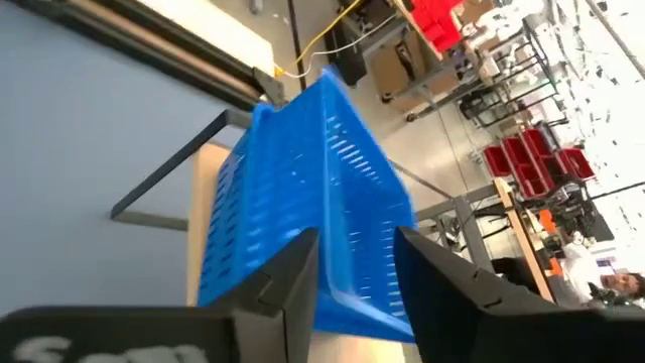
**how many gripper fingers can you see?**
two

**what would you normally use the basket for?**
holding or carrying things

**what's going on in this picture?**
a gripper with two dark fingers is right by a blue plastic basket, with a cluttered workshop or lab in the background.

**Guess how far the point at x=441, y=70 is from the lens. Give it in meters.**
3.03 m.

